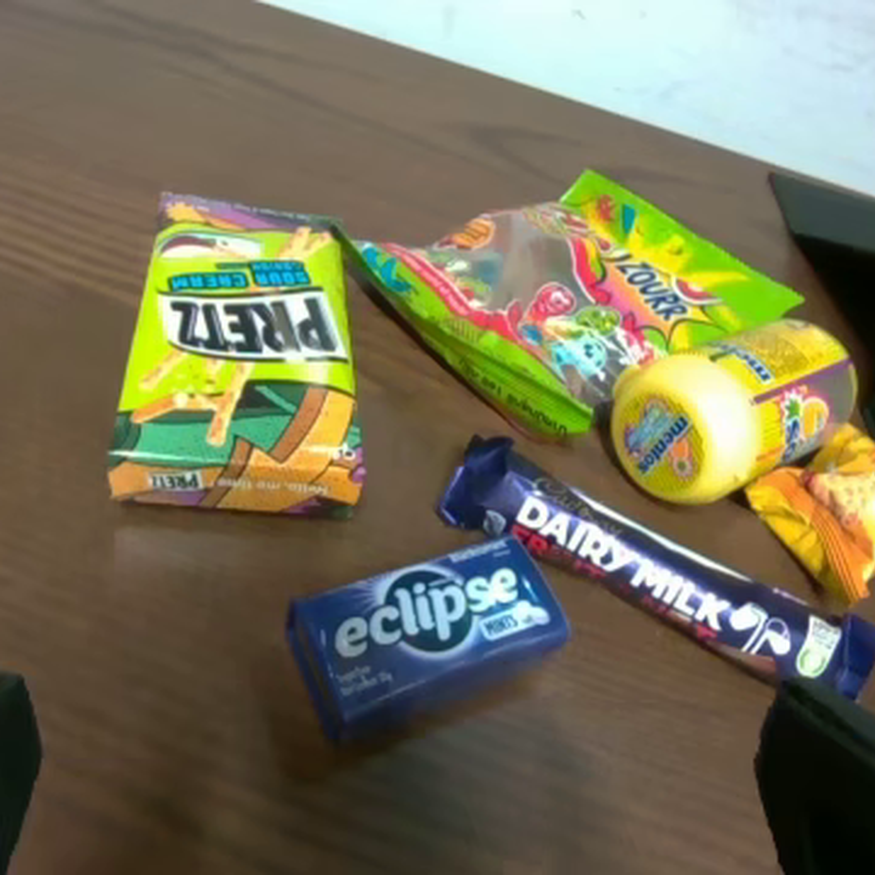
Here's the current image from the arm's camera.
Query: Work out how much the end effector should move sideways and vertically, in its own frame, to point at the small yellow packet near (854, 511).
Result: The alignment correction needed for the small yellow packet near (854, 511) in the gripper's frame is 16.3 cm right and 7.2 cm down.
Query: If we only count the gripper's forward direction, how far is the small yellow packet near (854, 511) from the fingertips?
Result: To be level with the small yellow packet near (854, 511), the gripper must still advance 16.6 cm.
